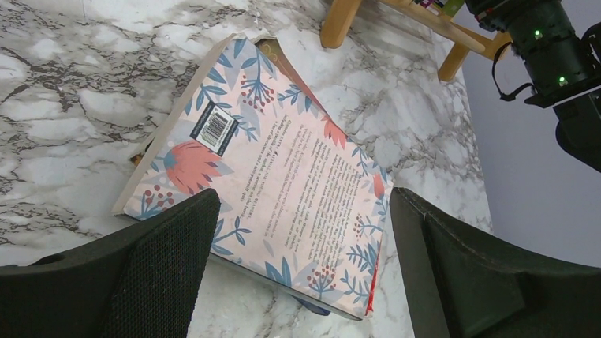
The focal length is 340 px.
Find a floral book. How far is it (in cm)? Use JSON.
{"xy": [274, 173], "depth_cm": 23.0}
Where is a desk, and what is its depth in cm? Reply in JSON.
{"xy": [61, 76], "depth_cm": 20.7}
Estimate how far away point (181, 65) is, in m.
0.267
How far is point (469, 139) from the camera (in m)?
0.728
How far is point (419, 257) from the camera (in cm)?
11.0
